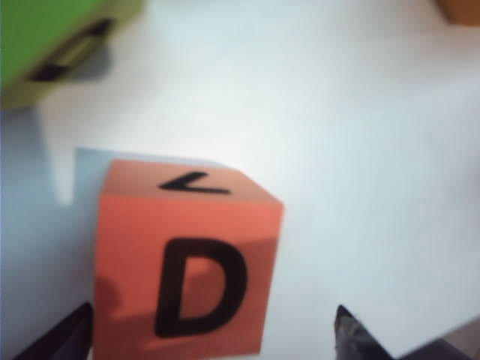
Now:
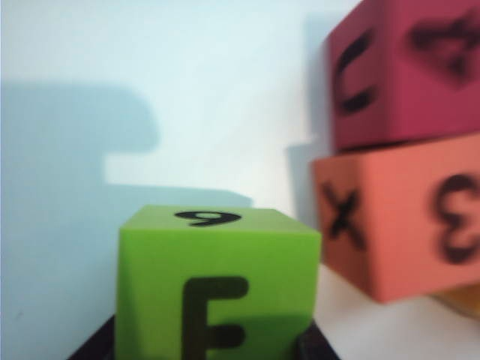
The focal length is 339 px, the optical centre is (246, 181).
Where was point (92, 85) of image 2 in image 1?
out of view
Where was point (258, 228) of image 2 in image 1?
moved
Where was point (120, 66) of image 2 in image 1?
out of view
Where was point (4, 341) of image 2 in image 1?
out of view
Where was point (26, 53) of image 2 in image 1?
out of view
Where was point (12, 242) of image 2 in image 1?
out of view
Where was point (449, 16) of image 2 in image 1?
out of view
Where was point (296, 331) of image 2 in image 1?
on the gripper
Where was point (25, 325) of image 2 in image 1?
out of view
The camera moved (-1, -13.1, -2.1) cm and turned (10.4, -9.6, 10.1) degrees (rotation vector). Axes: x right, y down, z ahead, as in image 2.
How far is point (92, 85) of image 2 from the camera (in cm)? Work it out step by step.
Match in image 1: out of view, so can't triangulate
Depth: about 14.0 cm
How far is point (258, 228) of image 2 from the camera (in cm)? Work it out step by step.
Match in image 1: it moved, so can't triangulate
Depth: about 9.4 cm
